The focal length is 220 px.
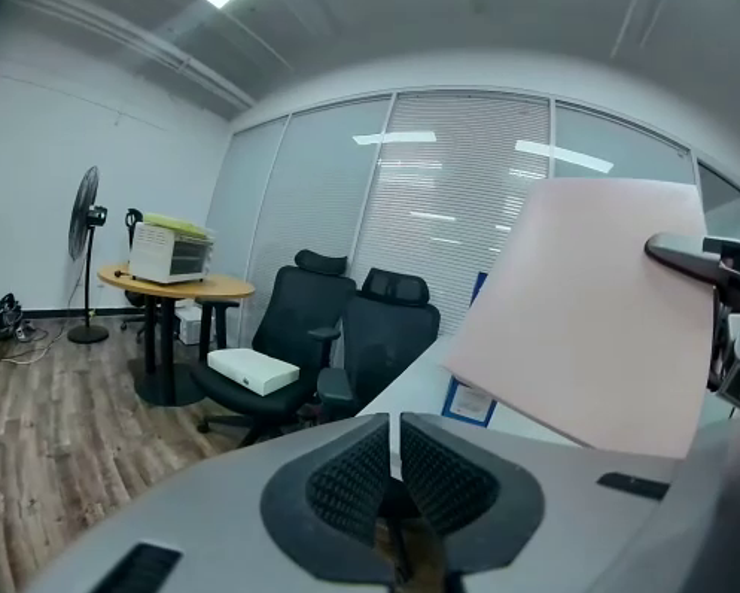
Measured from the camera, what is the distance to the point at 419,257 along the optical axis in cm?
126.5

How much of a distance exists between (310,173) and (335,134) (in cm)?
36.9

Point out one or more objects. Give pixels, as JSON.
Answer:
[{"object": "folder", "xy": [587, 322]}]

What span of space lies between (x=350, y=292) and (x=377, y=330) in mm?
245

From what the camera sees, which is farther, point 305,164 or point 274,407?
point 305,164

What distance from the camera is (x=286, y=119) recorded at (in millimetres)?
1832

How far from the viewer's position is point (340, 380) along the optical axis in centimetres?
59.7

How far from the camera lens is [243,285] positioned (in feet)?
4.887

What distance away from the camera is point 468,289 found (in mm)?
1133

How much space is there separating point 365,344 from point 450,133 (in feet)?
4.522

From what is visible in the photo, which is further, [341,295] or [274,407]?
[341,295]

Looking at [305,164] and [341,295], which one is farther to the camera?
[305,164]

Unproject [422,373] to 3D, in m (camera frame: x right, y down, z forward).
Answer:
(0.143, 0.214, 0.590)

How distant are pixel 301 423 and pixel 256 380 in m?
0.618

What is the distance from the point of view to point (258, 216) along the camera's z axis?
6.230 feet

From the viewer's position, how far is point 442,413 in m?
0.351

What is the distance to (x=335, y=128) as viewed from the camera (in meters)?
1.575

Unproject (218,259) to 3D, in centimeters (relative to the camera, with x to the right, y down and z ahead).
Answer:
(-161.9, -39.6, 217.9)
